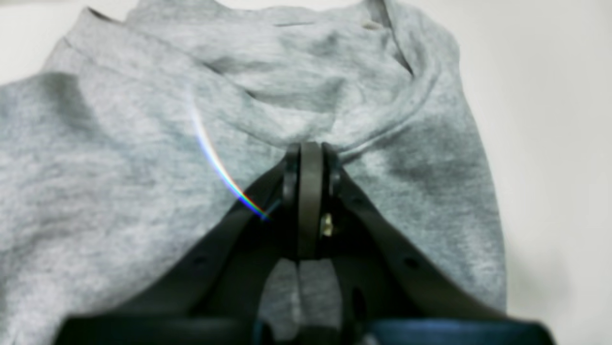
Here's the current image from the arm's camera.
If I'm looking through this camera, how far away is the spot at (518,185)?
It's 5 inches away.

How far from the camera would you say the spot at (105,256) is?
Roughly 5 inches.

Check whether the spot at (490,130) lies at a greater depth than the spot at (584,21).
Nope.

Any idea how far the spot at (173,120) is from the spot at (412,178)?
About 5 inches.

